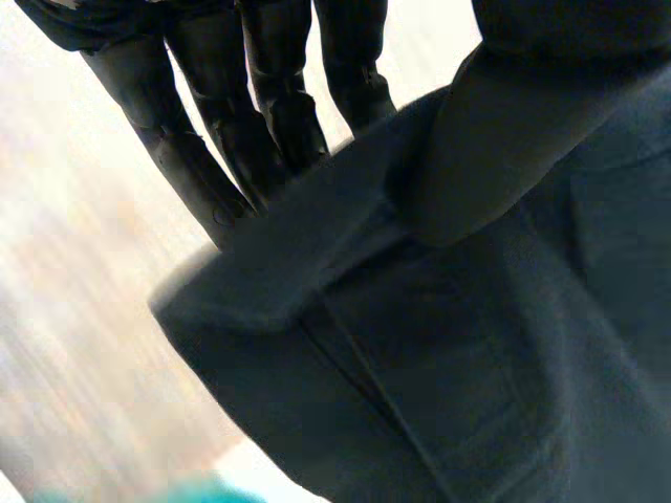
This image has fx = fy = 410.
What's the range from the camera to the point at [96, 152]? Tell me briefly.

The point at [96, 152] is at a depth of 59.2 cm.

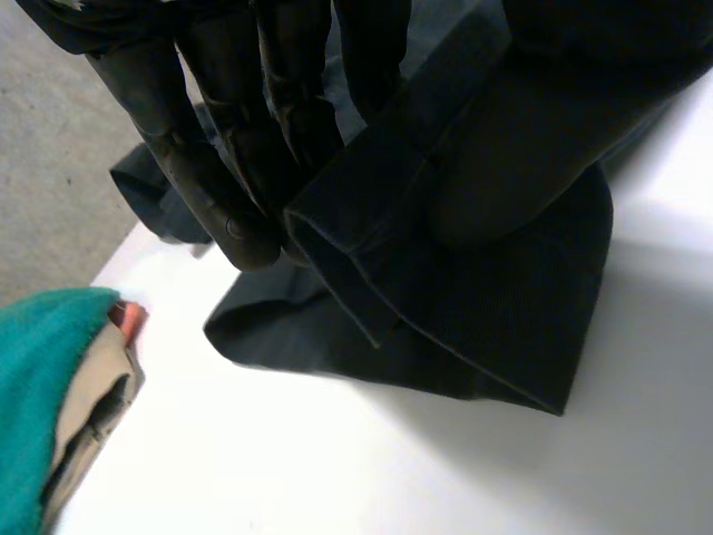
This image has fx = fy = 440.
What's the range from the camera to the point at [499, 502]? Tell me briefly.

The point at [499, 502] is at a depth of 12.9 cm.

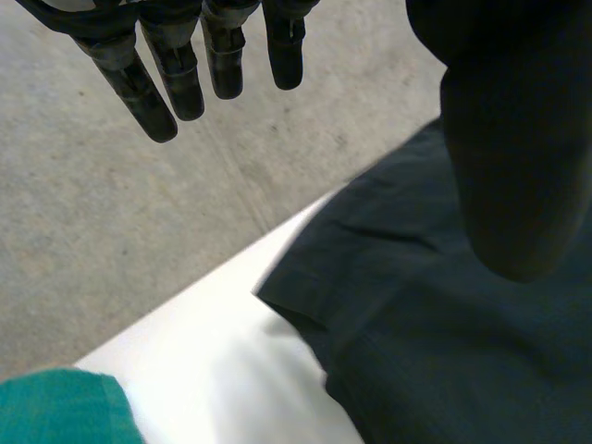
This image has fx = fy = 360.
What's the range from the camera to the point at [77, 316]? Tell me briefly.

The point at [77, 316] is at a depth of 51.5 cm.

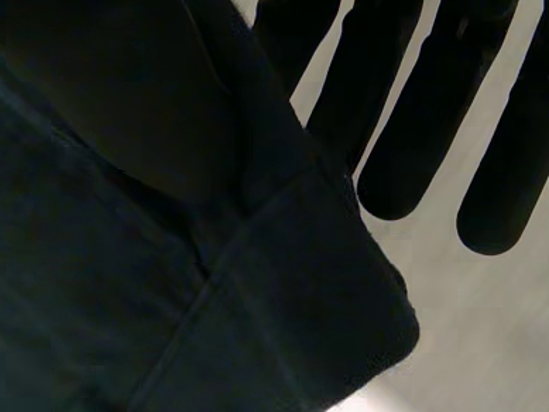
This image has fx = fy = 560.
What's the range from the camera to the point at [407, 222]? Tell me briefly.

The point at [407, 222] is at a depth of 64.1 cm.

